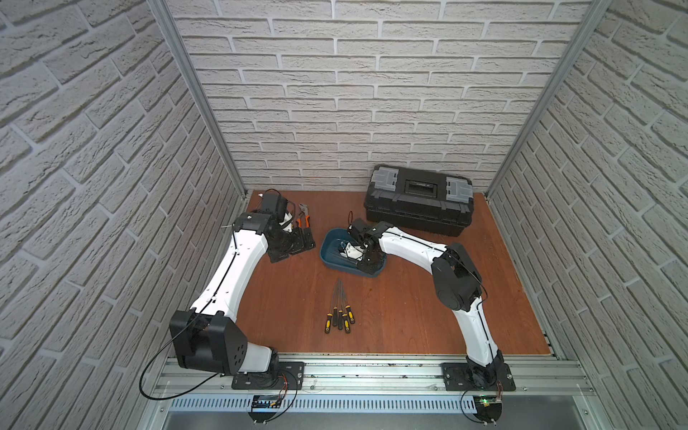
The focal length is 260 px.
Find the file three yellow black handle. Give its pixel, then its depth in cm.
(340, 314), 86.7 cm
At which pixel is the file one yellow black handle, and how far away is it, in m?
(328, 324), 0.841 m
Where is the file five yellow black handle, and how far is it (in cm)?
(350, 317), 85.6 cm
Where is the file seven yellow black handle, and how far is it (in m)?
(366, 267), 0.860 m
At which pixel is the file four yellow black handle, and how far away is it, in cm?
(347, 326), 83.7 cm
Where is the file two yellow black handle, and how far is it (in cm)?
(334, 310), 87.2 cm
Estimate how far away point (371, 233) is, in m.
0.72
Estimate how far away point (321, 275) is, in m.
0.96
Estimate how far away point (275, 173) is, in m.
1.19
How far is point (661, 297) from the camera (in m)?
0.57
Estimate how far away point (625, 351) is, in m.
0.64
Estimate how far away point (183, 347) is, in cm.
41.7
